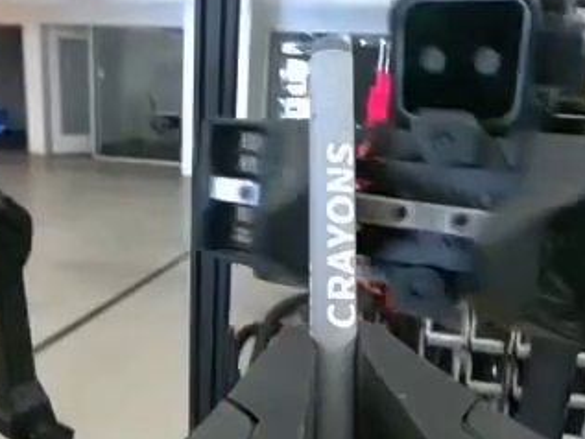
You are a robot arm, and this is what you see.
> whats closer to the camera the grey crayon near (327, 227) or the spot at (482, 23)
The grey crayon near (327, 227) is nearer the lens.
> whats closer to the camera the spot at (72, 342) or the spot at (482, 187)
The spot at (482, 187) is nearer the lens.
> whats closer to the camera the spot at (513, 37) or the spot at (13, 379)
The spot at (513, 37) is nearer the lens.
> whats closer to the camera the spot at (148, 37) or the spot at (82, 410)
The spot at (82, 410) is nearer the lens.
> Distance, the grey crayon near (327, 227) to the spot at (72, 342) (cm)?
About 319.5 centimeters apart.
